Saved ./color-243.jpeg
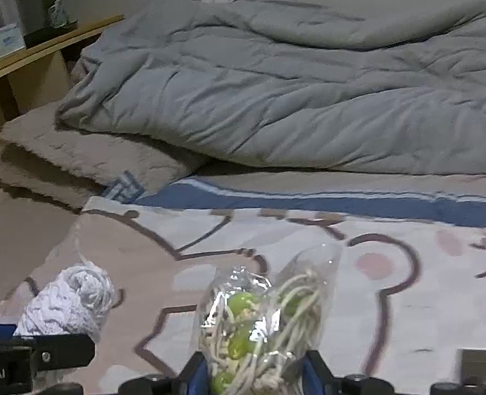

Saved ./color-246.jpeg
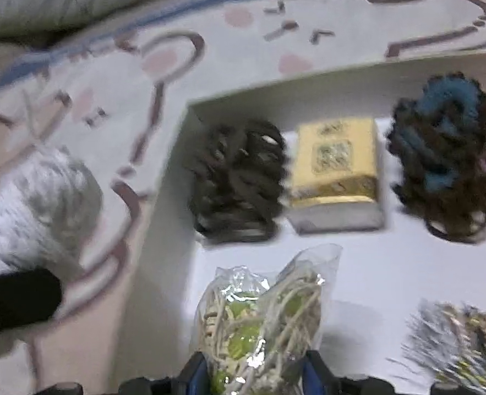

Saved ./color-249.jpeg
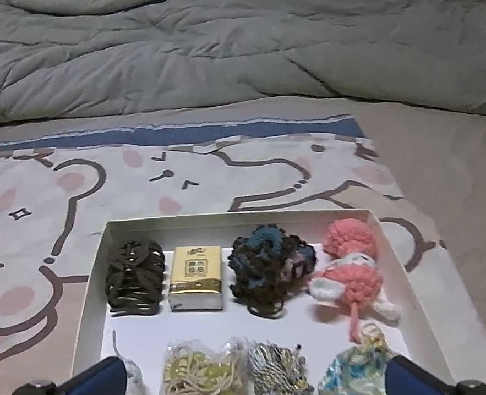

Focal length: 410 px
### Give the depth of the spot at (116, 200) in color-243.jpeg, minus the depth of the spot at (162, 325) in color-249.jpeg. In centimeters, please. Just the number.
33.2

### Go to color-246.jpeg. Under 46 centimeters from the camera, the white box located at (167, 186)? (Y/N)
Y

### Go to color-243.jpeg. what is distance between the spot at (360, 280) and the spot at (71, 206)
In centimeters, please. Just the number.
59.7

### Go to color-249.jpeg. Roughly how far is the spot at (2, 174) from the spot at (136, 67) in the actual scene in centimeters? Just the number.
36.2

